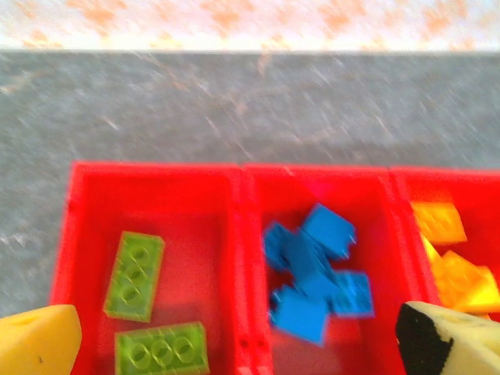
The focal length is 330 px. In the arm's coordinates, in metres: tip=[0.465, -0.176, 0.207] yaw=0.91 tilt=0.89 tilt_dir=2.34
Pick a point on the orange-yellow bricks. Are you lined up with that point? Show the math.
Orange-yellow bricks: at (454, 266)
Spot straight below the gripper: (198, 337)
Error right in the image ≈ 0.215 m
Error up in the image ≈ 0.054 m
Image right, in the arm's axes = (cos(yaw), sin(yaw)) = (cos(0.91), sin(0.91)) = (0.614, 0.790)
Image up, in the arm's axes = (-sin(yaw), cos(yaw)) = (-0.790, 0.614)
Move = error right · image right + error up · image up = 0.215 · (0.614, 0.790) + 0.054 · (-0.790, 0.614) = (0.089, 0.203) m
New position = tip + move = (0.465, -0.176) + (0.089, 0.203) = (0.554, 0.027) m
Distance to move = √(0.089² + 0.203²) = 0.222 m
Lined up (within 0.02 m)? 0.222 ≥ 0.02, so no
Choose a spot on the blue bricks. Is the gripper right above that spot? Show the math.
Blue bricks: at (314, 274)
Spot straight below the gripper: (198, 337)
Error right in the image ≈ 0.079 m
Error up in the image ≈ 0.041 m
Image right, in the arm's axes = (cos(yaw), sin(yaw)) = (cos(0.91), sin(0.91)) = (0.614, 0.790)
Image up, in the arm's axes = (-sin(yaw), cos(yaw)) = (-0.790, 0.614)
Move = error right · image right + error up · image up = 0.079 · (0.614, 0.790) + 0.041 · (-0.790, 0.614) = (0.016, 0.088) m
New position = tip + move = (0.465, -0.176) + (0.016, 0.088) = (0.481, -0.088) m
Distance to move = √(0.016² + 0.088²) = 0.089 m
Lined up (within 0.02 m)? 0.089 ≥ 0.02, so no
